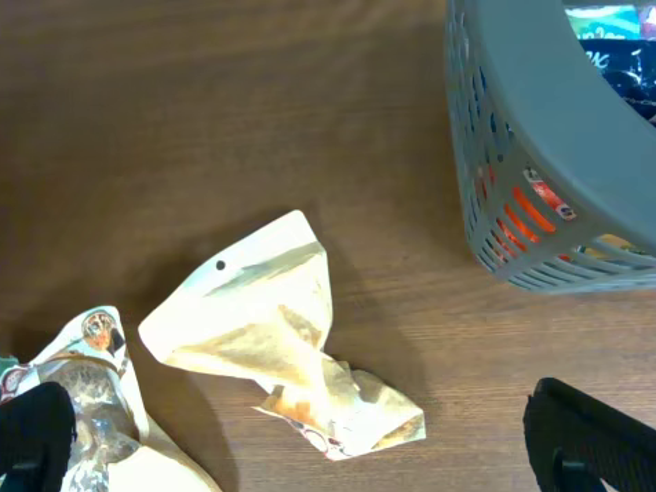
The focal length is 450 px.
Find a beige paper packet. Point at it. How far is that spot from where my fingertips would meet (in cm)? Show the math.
Where the fingertips would meet: at (307, 407), depth ≈ 9.5 cm
Beige paper packet: at (241, 324), depth ≈ 33.4 cm
Forward = object depth − fingertip depth = 33.4 − 9.5 = 23.9 cm
Right of the fingertips ≈ -5.1 cm
Down from the fingertips ≈ 2.2 cm
Total distance = √(forward² + right² + down²) = √(23.9² + (-5.1)² + 2.2²) = 24.5 cm
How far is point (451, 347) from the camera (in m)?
0.340
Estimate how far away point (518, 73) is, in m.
0.091
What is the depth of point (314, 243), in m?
0.367
